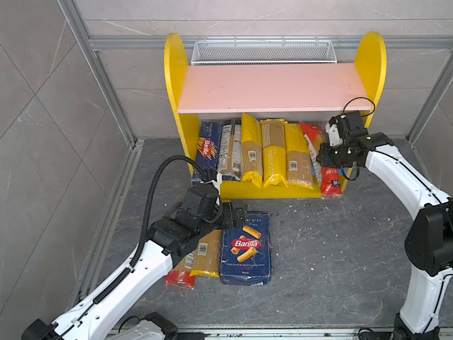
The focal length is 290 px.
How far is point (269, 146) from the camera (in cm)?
97.5
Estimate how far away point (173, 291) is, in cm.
84.5
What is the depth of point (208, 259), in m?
0.87
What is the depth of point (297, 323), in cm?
79.4
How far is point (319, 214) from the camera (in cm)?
100.4
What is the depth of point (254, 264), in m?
0.83
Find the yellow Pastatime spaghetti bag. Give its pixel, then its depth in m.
(274, 132), 1.023 m
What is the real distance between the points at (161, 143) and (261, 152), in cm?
48.1
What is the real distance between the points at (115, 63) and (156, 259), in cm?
77.9
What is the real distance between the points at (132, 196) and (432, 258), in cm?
93.5
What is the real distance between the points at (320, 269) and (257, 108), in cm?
51.7
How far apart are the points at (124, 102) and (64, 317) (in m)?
0.88
